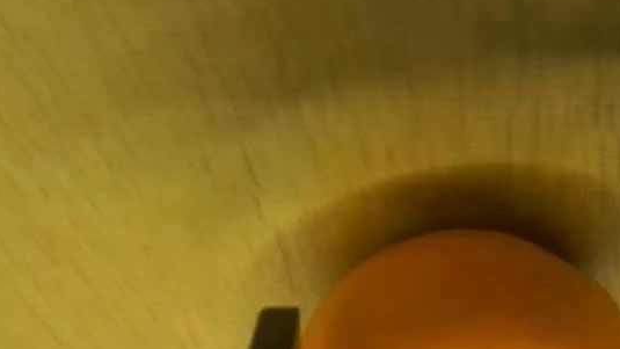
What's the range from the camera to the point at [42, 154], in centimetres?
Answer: about 18.1 cm
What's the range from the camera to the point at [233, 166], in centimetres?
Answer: about 17.9 cm
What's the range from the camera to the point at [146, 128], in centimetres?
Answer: about 17.3 cm
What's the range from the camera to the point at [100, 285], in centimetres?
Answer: about 21.4 cm
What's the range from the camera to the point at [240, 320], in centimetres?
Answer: about 22.1 cm
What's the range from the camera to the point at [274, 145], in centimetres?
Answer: about 17.3 cm
